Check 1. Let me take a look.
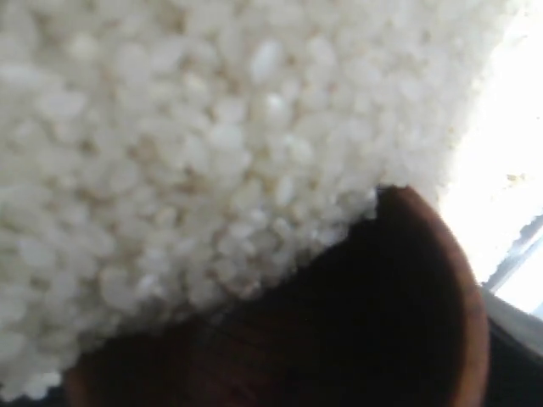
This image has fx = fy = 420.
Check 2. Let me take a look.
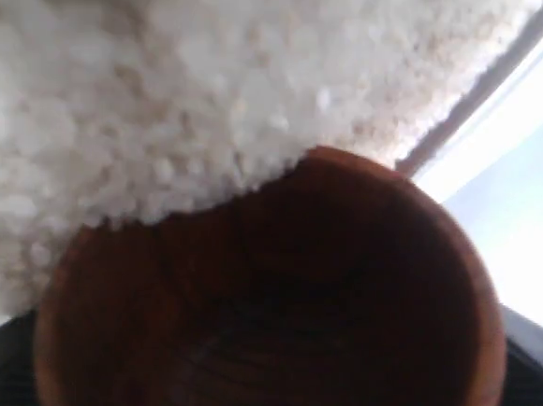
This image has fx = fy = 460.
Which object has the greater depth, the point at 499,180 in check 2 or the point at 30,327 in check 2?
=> point at 499,180 in check 2
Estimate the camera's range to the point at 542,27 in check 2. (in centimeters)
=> 10.9
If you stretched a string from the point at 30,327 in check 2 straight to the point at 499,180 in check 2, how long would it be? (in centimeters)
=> 47.0
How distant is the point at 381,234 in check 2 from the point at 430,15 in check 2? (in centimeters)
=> 4.5
